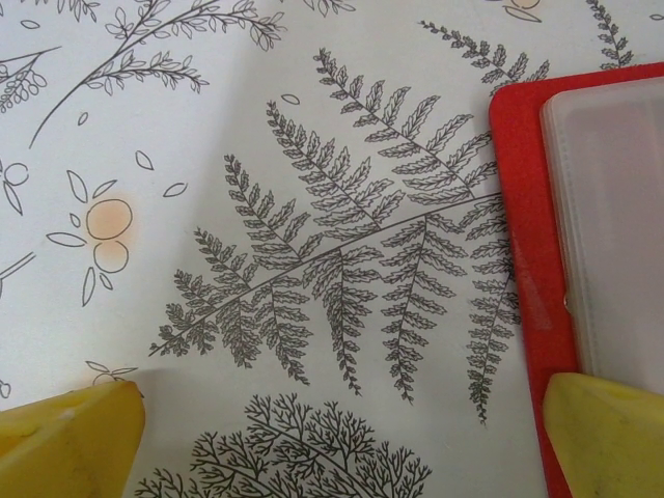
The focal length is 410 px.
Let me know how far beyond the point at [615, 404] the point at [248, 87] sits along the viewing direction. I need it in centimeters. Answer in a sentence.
Taking the point at [615, 404] as the reference, the point at [248, 87] is farther away by 3.5 centimetres.
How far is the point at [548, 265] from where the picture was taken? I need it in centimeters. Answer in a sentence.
The distance from the camera to the point at [548, 265] is 9.6 centimetres.
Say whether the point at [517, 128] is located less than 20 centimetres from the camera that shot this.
Yes
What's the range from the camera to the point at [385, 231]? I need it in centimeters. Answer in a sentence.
Relative to the camera, the point at [385, 231] sits at a depth of 10.2 centimetres.
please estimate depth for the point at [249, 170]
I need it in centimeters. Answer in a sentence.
The range from the camera to the point at [249, 170] is 10.6 centimetres.
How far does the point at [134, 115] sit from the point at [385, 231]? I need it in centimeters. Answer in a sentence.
The point at [134, 115] lies at a distance from the point at [385, 231] of about 7.6 centimetres.
